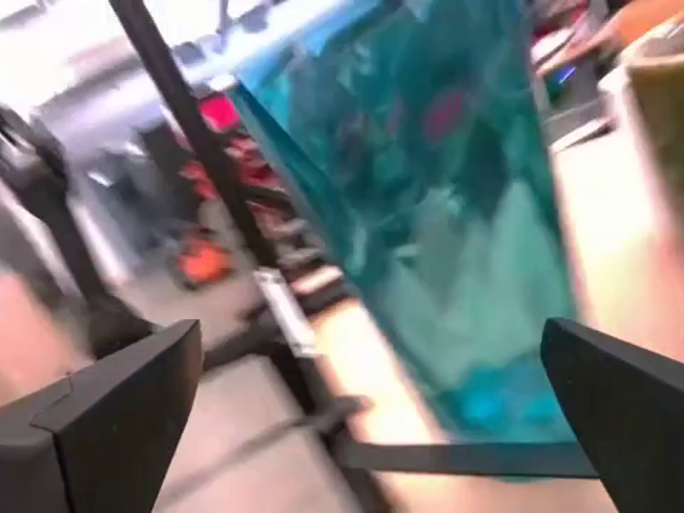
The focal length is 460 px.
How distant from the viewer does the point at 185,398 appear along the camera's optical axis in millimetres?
94

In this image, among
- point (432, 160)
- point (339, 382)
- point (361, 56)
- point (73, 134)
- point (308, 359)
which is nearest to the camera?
point (361, 56)

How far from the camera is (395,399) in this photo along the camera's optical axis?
1.544ft

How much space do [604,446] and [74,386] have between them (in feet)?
0.30

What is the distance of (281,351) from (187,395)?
0.65 metres

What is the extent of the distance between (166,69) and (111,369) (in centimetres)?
62.3

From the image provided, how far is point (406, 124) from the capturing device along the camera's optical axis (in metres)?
0.17

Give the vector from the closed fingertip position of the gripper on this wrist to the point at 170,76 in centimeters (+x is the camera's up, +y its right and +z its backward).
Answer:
(26.0, -23.6, -49.7)

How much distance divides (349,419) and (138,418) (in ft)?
1.39

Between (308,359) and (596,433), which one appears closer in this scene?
(596,433)

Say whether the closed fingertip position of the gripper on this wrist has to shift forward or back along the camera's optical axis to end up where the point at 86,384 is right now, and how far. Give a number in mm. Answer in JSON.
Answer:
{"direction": "back", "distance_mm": 40}

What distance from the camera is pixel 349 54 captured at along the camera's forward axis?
0.16 metres

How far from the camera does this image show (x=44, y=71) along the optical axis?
380.9cm

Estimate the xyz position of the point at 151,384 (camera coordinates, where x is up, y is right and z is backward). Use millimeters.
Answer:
(-22, -34, -80)

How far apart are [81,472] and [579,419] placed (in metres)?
0.09

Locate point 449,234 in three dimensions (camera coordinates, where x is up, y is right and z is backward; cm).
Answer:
(0.9, 4.5, -19.5)

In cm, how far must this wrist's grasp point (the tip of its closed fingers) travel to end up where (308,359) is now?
53.9

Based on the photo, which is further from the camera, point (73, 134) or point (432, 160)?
point (73, 134)

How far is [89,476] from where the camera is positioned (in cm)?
6.3

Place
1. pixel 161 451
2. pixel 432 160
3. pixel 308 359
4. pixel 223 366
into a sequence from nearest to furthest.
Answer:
pixel 161 451 < pixel 432 160 < pixel 308 359 < pixel 223 366

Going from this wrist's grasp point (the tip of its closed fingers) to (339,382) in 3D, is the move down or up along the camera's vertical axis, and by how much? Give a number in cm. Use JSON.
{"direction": "down", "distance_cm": 13.0}

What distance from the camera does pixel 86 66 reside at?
13.032 ft

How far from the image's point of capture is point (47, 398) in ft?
0.21

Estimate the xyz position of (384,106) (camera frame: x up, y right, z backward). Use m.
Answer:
(0.055, 0.015, -0.169)

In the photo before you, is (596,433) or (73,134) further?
(73,134)

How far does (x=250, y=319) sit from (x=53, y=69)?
13.678ft

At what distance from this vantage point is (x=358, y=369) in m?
0.55
